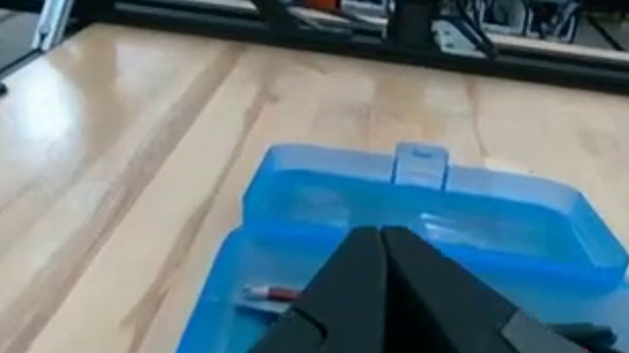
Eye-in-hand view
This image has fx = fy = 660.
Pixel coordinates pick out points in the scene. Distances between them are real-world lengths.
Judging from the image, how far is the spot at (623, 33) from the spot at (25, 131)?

approximately 101.5 inches

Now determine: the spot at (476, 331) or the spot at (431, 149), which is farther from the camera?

the spot at (431, 149)

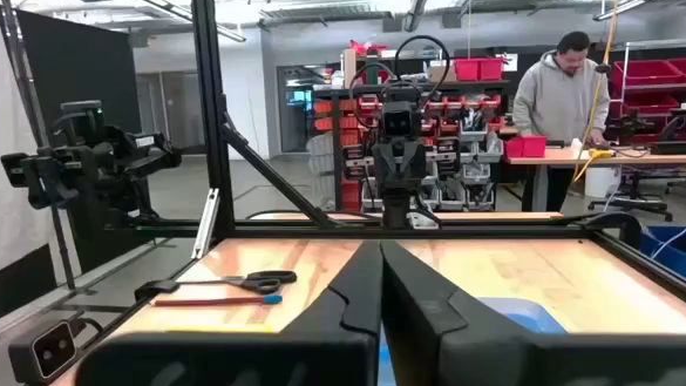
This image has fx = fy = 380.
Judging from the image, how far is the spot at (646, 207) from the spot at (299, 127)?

approximately 151.9 inches

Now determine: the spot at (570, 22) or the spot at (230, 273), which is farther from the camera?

the spot at (570, 22)

